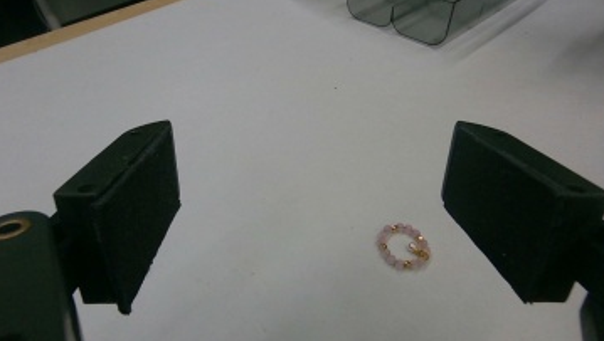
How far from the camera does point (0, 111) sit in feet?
1.017

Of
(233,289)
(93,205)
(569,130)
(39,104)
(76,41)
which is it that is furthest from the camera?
(76,41)

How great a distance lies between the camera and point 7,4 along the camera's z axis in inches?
53.92

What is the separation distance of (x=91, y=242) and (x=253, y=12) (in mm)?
415

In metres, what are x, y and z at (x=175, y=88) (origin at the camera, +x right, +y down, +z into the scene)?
(-0.114, -0.074, 0.323)

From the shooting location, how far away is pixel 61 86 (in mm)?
333

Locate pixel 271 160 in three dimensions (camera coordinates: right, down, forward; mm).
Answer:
(-21, -7, 252)

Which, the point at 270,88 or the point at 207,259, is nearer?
the point at 207,259

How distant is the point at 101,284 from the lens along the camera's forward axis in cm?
7.4

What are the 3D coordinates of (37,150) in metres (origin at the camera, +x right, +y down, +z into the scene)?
(-0.203, -0.015, 0.270)

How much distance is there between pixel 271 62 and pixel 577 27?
0.306m

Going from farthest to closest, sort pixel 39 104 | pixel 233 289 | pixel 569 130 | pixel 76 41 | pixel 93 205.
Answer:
pixel 76 41 > pixel 39 104 > pixel 569 130 > pixel 233 289 > pixel 93 205

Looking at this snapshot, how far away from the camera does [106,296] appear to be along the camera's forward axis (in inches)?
2.95

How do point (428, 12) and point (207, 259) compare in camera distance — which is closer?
point (207, 259)

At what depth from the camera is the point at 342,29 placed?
1.276 feet

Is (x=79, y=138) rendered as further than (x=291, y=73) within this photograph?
No

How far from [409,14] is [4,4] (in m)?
1.711

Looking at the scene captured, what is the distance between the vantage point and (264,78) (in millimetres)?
326

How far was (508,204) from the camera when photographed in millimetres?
83

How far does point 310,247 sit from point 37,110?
277 mm

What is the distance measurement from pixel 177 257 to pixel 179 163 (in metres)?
0.077

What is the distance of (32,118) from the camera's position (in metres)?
0.300

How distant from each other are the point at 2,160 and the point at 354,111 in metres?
0.270
